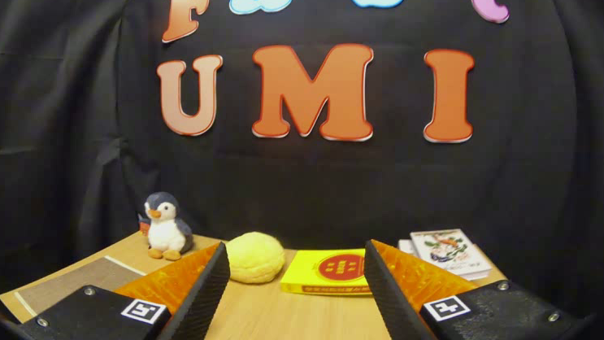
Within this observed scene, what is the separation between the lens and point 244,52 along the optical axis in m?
0.79

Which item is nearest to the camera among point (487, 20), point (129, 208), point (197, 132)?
point (487, 20)

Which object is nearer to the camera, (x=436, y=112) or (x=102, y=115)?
(x=436, y=112)

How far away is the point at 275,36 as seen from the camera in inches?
29.42

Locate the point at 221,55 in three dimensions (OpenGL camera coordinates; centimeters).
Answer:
(-28.0, 44.4, -81.0)

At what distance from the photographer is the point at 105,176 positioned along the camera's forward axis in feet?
3.02

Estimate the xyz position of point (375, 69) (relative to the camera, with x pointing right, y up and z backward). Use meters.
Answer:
(0.214, 0.327, -0.699)

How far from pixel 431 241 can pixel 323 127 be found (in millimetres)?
472

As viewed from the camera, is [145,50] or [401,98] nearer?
[401,98]

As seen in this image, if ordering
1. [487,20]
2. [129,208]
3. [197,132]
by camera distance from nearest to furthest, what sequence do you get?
1. [487,20]
2. [197,132]
3. [129,208]

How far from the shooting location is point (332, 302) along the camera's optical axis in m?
0.52

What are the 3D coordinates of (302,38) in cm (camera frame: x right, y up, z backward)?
(0.3, 46.0, -72.8)

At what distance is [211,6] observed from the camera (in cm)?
78.0

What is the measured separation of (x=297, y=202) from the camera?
0.84 metres

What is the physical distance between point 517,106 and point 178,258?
1.14m

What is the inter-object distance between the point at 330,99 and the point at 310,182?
29.3 cm

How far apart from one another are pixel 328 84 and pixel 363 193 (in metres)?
0.39

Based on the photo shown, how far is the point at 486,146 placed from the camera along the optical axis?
0.67 m

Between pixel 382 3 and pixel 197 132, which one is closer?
pixel 382 3

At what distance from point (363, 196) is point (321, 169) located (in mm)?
158

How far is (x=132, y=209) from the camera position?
103.7 cm

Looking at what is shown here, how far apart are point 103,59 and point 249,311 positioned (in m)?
1.23

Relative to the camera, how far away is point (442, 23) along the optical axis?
2.008 feet
